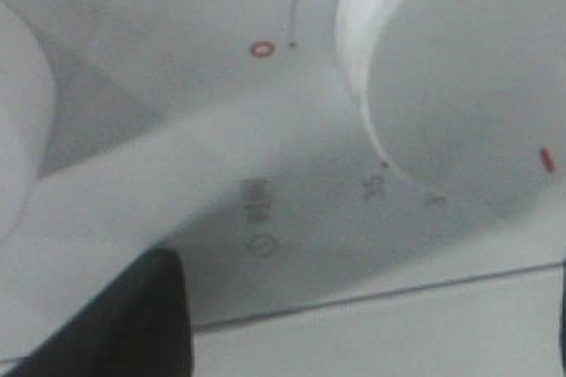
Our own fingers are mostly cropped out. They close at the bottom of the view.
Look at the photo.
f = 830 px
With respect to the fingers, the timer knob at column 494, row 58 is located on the right.
